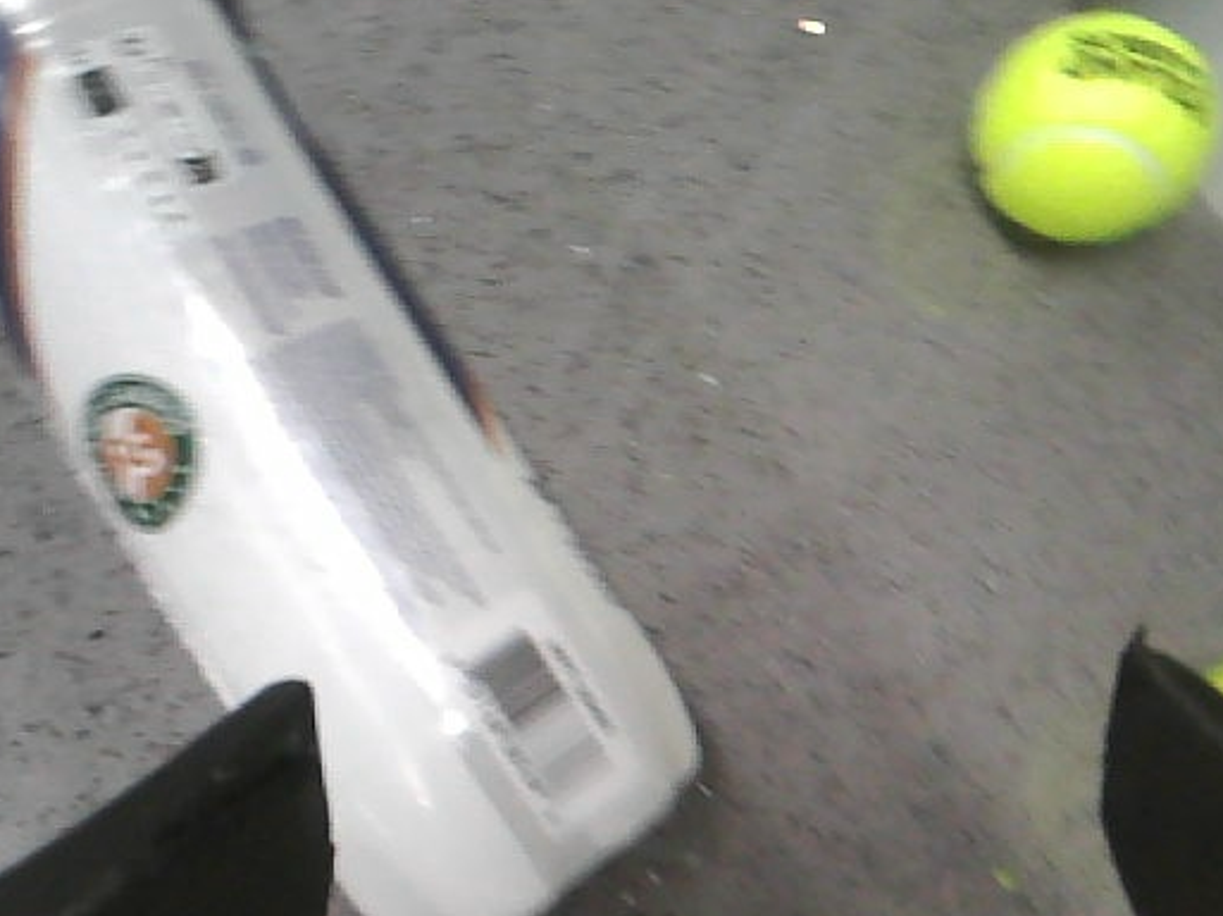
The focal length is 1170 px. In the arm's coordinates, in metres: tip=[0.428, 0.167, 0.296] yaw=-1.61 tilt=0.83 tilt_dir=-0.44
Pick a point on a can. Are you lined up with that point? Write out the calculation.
Can: pixel (303, 471)
Spot straight below the gripper: (496, 826)
Gap right in the image ≈ -0.038 m
Gap up in the image ≈ 0.061 m
Image right, in the arm's axes = (cos(yaw), sin(yaw)) = (cos(-1.61), sin(-1.61)) = (-0.039, -0.999)
Image up, in the arm's axes = (-sin(yaw), cos(yaw)) = (0.999, -0.039)
Move = gap right × image right + gap up × image up = -0.038 × (-0.039, -0.999) + 0.061 × (0.999, -0.039) = (0.062, 0.036) m
Goal = tip + move = (0.428, 0.167) + (0.062, 0.036) = (0.490, 0.203) m
Length of the move = √(0.062² + 0.036²) = 0.072 m
Lined up (within 0.02 m)? 0.072 ≥ 0.02, so no
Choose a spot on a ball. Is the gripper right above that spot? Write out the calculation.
Ball: pixel (1097, 113)
Spot straight below the gripper: (496, 826)
Gap right in the image ≈ 0.159 m
Gap up in the image ≈ 0.187 m
Image right, in the arm's axes = (cos(yaw), sin(yaw)) = (cos(-1.61), sin(-1.61)) = (-0.039, -0.999)
Image up, in the arm's axes = (-sin(yaw), cos(yaw)) = (0.999, -0.039)
Move = gap right × image right + gap up × image up = 0.159 × (-0.039, -0.999) + 0.187 × (0.999, -0.039) = (0.181, -0.166) m
Goal = tip + move = (0.428, 0.167) + (0.181, -0.166) = (0.609, 0.001) m
Length of the move = √(0.181² + (-0.166)²) = 0.246 m
Lined up (within 0.02 m)? 0.246 ≥ 0.02, so no
